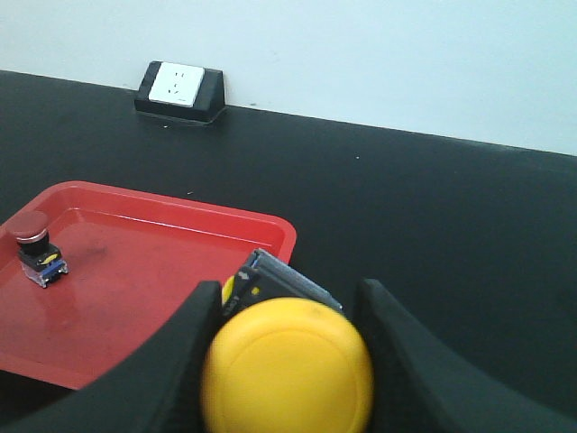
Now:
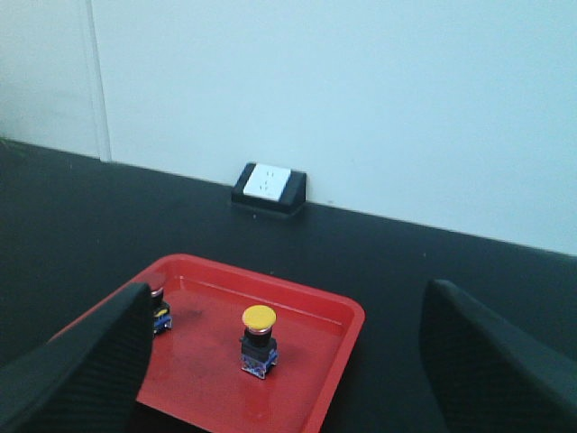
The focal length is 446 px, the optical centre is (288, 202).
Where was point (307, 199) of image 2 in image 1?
[227, 103]
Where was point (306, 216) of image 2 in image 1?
[226, 123]
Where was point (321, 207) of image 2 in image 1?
[243, 110]
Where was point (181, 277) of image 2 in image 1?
[77, 208]
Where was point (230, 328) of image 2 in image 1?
[142, 264]
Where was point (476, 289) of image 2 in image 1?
[411, 190]
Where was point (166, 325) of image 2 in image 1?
[60, 270]
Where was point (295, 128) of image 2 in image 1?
[203, 15]
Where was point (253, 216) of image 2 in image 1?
[164, 127]
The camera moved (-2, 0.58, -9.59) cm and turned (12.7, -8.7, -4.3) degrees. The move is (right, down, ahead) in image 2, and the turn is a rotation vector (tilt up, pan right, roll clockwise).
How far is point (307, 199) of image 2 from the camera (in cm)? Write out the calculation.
In image 1: (227, 103)
Lens distortion: small
Corrected for the turn = (227, 103) rotated by (-12.7, 8.7, 4.3) degrees = (300, 202)
Shift in x = 300 - 307 = -7 px, too small to triangulate
Depth ≈ 101.5 cm
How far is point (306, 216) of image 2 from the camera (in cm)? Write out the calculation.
In image 1: (226, 123)
Lens distortion: small
Corrected for the turn = (226, 123) rotated by (-12.7, 8.7, 4.3) degrees = (297, 221)
Shift in x = 297 - 306 = -9 px, too small to triangulate
Depth ≈ 93.6 cm
